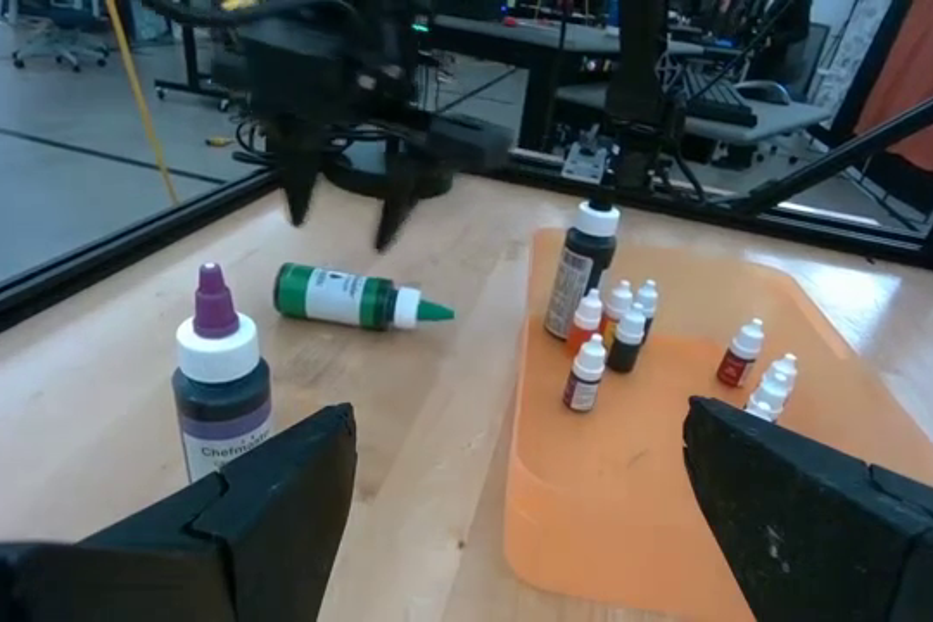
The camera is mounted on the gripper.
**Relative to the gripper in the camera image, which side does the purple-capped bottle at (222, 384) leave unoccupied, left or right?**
right

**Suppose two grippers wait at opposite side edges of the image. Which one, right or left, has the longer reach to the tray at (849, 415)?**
left

